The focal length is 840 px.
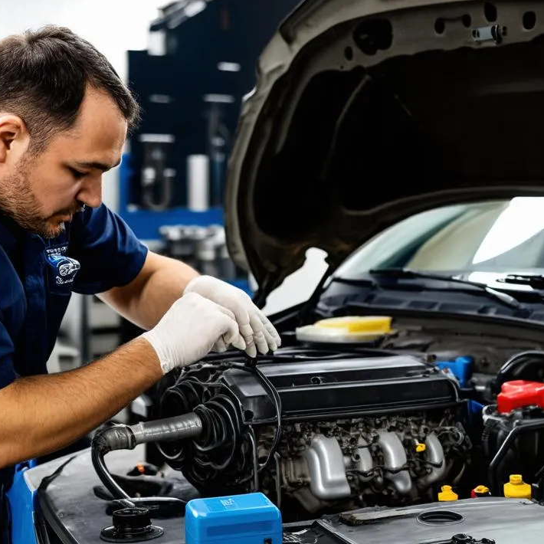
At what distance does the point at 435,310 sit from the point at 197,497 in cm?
85

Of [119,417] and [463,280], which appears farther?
[119,417]

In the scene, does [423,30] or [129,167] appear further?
[129,167]

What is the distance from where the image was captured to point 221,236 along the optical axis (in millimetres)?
5583

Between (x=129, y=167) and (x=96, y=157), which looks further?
(x=129, y=167)

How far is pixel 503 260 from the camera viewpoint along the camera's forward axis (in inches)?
85.1

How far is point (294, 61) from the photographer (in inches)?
77.3

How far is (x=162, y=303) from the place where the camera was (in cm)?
197

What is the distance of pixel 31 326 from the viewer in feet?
5.21

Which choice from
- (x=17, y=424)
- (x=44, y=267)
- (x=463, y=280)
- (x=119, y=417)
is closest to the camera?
(x=17, y=424)

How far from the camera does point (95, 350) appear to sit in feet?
17.1

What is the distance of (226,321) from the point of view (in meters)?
1.56

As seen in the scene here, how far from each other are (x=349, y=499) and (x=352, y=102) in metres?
1.12

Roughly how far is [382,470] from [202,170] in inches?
173

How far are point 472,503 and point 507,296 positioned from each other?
2.55ft

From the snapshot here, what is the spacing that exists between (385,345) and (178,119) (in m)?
3.97

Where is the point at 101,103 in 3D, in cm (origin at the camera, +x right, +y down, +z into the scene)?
(-30, -29, 145)

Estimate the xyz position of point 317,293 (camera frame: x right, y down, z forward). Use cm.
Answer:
(13, 6, 241)

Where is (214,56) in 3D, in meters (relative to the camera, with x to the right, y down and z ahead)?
(-0.40, -1.51, 5.87)

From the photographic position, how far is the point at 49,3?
6.71m

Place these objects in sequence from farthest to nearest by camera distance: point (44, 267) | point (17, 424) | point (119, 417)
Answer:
point (119, 417) → point (44, 267) → point (17, 424)

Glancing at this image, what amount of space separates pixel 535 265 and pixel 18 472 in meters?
1.29

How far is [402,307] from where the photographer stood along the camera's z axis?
2.20 metres
